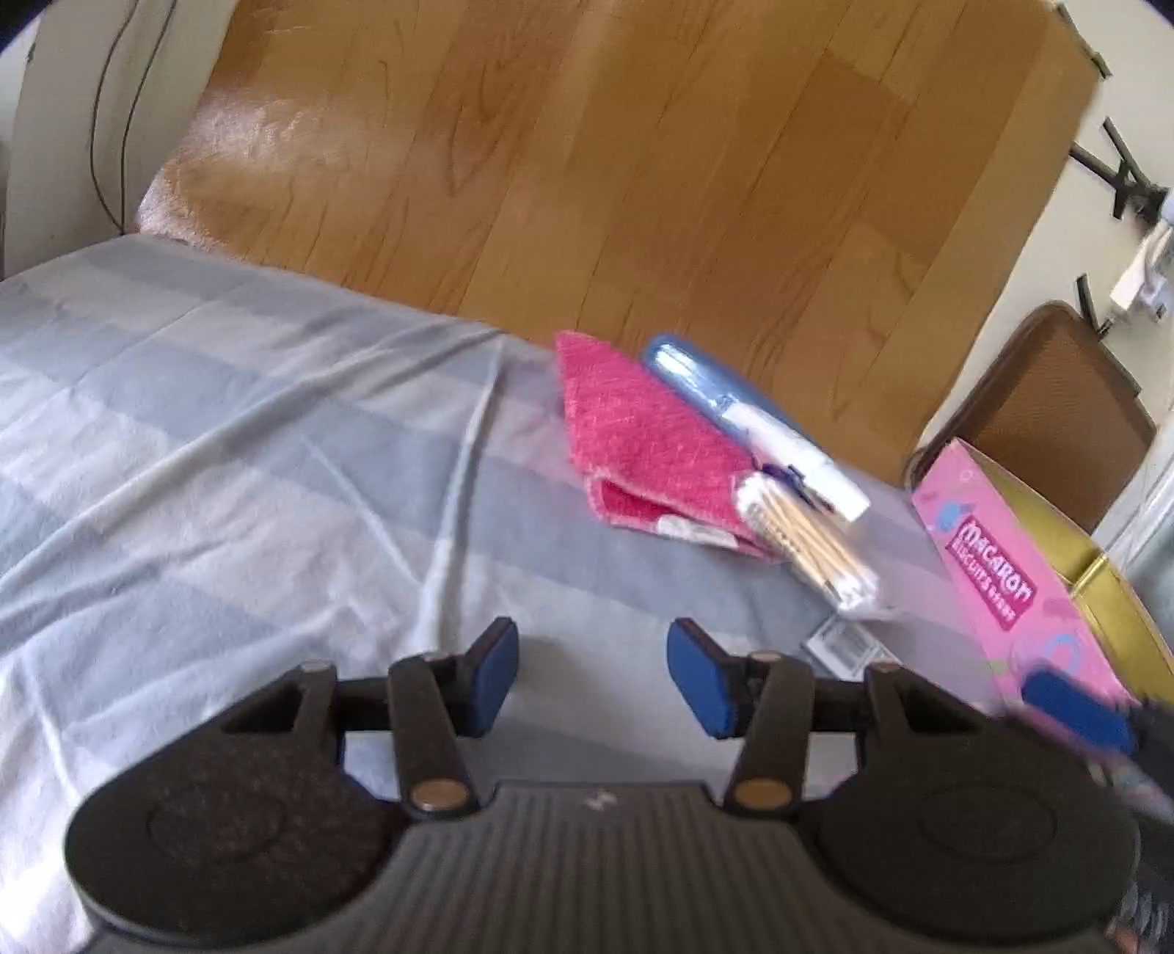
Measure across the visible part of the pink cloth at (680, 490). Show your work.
Actual size ≈ 11.9 cm
Opposite edges: (563, 395), (763, 558)
Size in pixels = sqrt((763 - 563)^2 + (558 - 395)^2) = 258 px
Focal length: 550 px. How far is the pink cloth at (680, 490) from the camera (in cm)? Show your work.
Distance = focal length * actual size / size in pixels = 550 * 11.9 / 258 = 25.4 cm
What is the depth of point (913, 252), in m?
0.377
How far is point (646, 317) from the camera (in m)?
0.409
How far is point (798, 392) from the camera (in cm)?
45.5
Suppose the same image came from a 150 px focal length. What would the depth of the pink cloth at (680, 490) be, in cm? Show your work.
Distance = focal length * actual size / size in pixels = 150 * 11.9 / 258 = 6.9 cm
